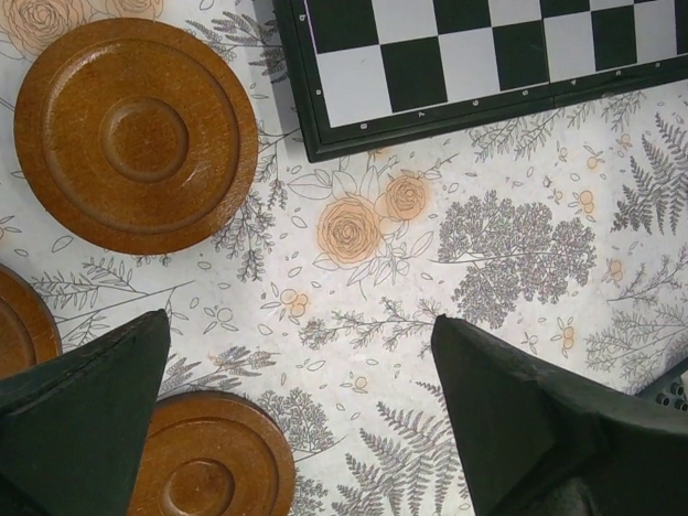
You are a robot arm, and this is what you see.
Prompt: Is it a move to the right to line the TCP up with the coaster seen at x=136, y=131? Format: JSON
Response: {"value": false}

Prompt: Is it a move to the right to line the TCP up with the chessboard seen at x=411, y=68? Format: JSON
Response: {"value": true}

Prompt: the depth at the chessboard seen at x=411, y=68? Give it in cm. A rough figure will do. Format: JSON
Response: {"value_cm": 25}

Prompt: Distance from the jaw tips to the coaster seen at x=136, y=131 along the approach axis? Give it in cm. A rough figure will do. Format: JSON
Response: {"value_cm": 11}

